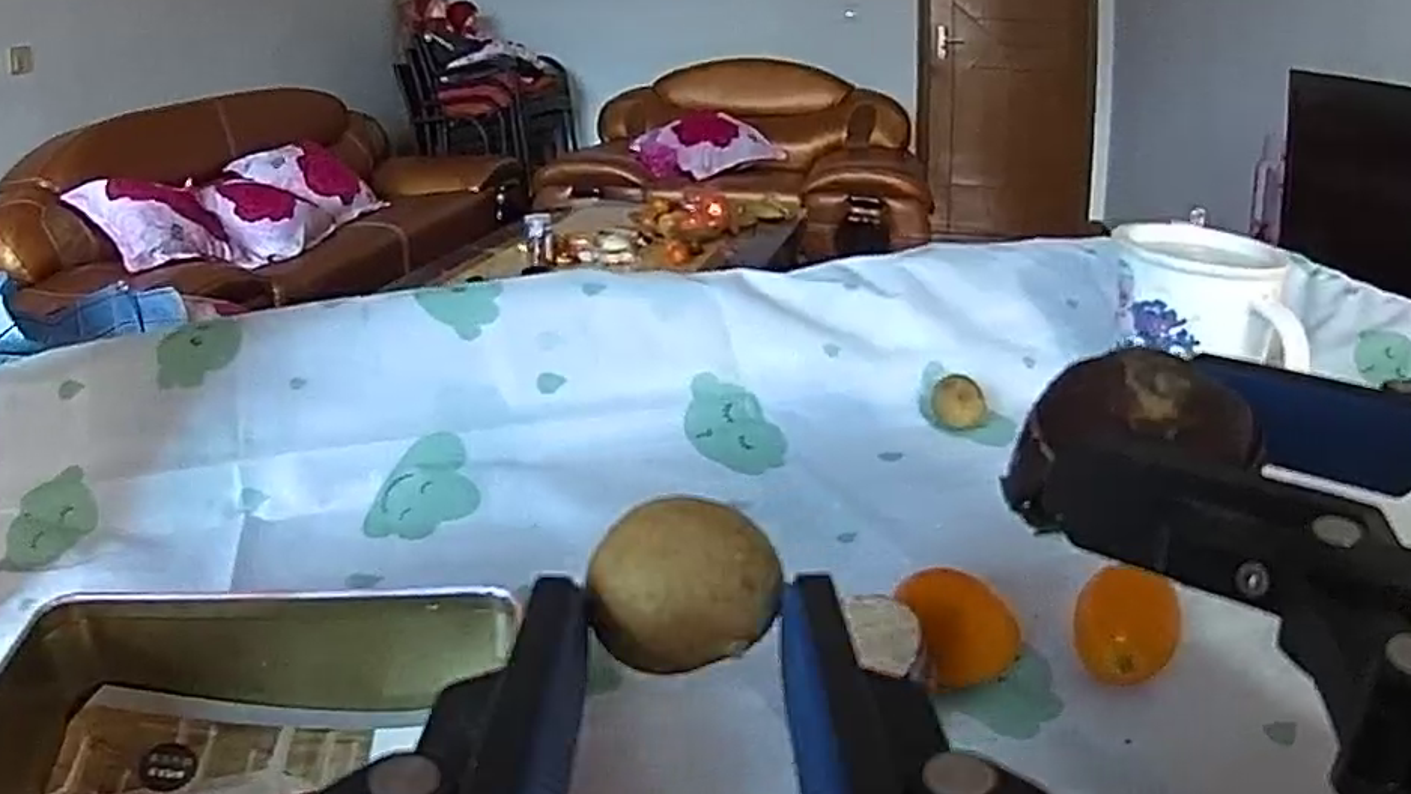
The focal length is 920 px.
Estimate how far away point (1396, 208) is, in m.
1.281
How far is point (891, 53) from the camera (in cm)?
411.2
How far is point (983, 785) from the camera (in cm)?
7.6
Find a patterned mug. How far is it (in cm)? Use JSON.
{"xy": [1198, 289], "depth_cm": 38.4}
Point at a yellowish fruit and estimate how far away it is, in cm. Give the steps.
Position in the image: (688, 581)
Edges: (588, 584), (781, 584)
Span in the image = 781 - 588 = 193 px
True span ~ 2.6 cm
Depth = focal length * true span / span in the image = 920 * 2.6 / 193 = 12.4 cm
